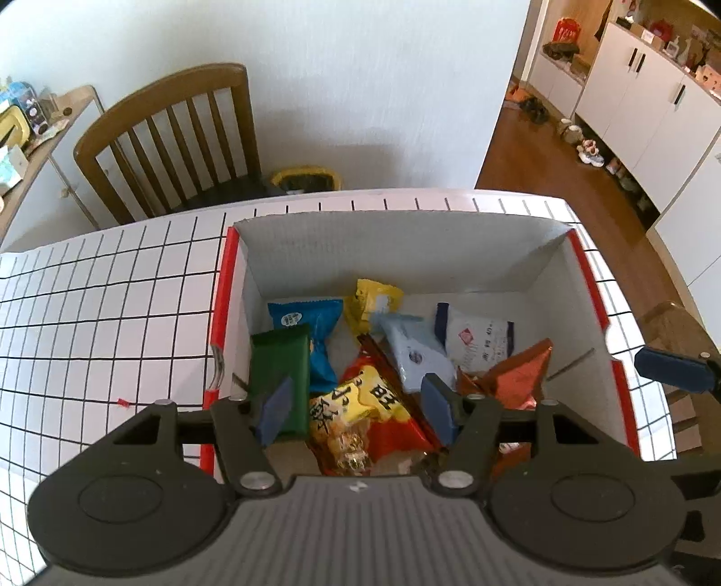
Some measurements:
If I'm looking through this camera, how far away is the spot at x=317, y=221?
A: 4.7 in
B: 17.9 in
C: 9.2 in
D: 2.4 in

C

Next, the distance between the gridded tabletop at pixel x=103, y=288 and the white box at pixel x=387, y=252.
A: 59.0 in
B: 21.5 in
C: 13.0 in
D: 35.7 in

C

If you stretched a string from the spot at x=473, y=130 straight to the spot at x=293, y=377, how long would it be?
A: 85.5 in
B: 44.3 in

B

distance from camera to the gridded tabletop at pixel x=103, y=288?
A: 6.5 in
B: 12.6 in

B

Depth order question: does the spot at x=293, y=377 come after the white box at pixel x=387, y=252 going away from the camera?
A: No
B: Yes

A

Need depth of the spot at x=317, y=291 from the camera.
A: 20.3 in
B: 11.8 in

B

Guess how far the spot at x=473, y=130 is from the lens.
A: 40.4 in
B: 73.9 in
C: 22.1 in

A

